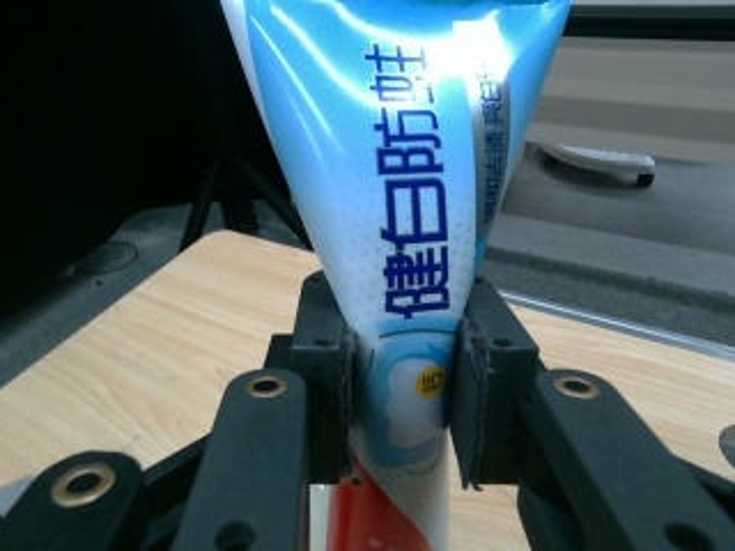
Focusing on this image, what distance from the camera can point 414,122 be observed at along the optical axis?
0.076 m

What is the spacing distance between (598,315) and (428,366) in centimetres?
137.0

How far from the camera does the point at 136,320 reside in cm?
48.6

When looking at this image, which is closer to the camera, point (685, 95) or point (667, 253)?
point (685, 95)

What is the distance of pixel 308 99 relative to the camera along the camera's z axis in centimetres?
7.5

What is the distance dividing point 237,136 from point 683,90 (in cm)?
117.5

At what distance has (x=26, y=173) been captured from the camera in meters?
1.301

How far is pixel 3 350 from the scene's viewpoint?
4.463 feet

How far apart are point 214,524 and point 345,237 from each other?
4.5 cm

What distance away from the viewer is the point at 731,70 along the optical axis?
3.730 feet

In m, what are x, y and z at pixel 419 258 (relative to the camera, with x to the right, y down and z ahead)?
(0.008, -0.003, 0.080)

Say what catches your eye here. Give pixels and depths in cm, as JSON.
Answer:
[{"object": "blue-and-white toothpaste tube", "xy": [405, 193], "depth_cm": 7.7}]

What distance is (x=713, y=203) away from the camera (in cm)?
169.6

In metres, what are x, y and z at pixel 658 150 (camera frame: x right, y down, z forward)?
(0.747, -0.323, 1.305)

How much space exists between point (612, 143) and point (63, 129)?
1495 mm

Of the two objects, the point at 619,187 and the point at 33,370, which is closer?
the point at 33,370

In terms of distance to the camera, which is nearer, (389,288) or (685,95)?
(389,288)

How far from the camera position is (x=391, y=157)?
7.6cm
